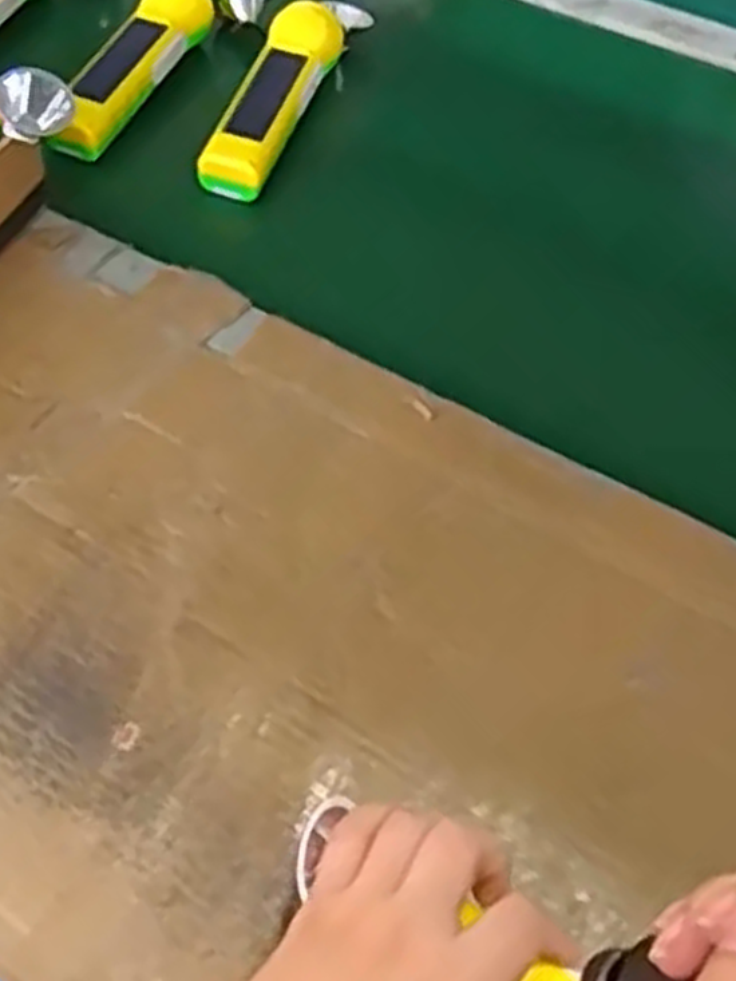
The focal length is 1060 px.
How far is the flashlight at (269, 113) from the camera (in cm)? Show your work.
Edges: (325, 4), (220, 197)
Actual size ≈ 14.8 cm
Size in pixels = √((325 - 220)² + (197 - 4)²) = 220 px
Distance = focal length × actual size / size in pixels = 1060 × 14.8 / 220 = 71.3 cm
